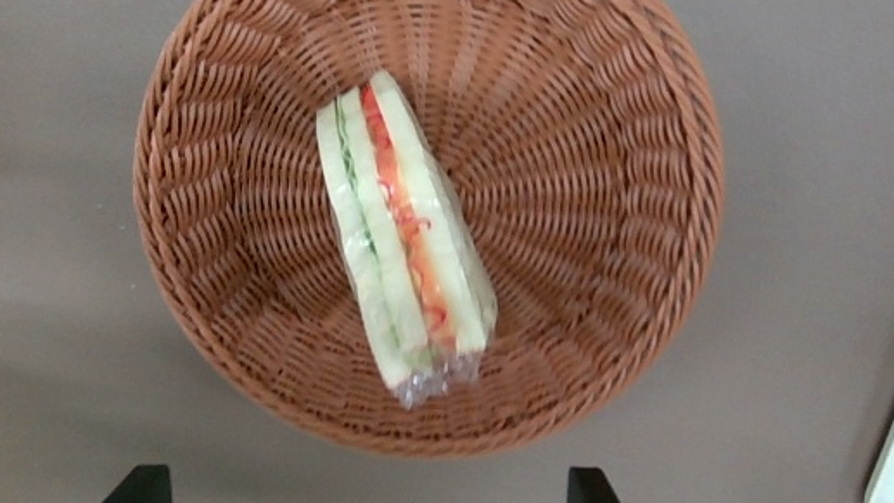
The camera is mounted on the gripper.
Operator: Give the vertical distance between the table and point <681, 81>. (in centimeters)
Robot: approximately 6.2 cm
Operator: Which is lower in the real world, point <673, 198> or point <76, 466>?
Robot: point <76, 466>
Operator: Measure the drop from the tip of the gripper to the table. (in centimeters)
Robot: approximately 24.3 cm
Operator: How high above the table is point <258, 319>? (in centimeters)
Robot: approximately 2.7 cm
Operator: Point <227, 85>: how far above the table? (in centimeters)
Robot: approximately 2.7 cm
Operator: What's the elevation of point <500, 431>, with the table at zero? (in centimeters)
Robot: approximately 5.4 cm
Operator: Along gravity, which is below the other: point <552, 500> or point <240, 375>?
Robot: point <552, 500>
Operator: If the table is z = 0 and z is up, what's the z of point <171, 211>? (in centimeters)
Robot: approximately 4.8 cm
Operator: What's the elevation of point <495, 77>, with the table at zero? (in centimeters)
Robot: approximately 1.7 cm
